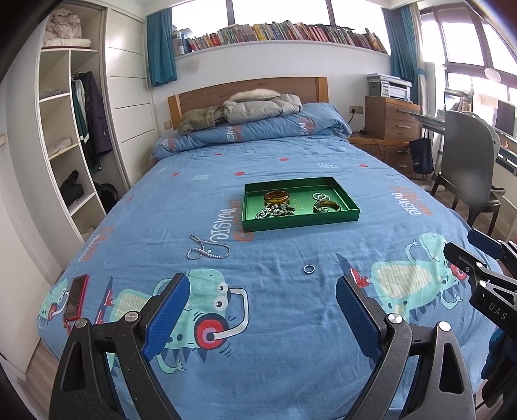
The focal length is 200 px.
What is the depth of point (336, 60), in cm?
140.7
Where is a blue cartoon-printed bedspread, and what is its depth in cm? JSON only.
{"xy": [291, 359], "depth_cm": 23.5}
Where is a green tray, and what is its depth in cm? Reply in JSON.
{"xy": [300, 190], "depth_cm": 63.4}
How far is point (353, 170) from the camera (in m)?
0.770
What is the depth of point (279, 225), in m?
0.474
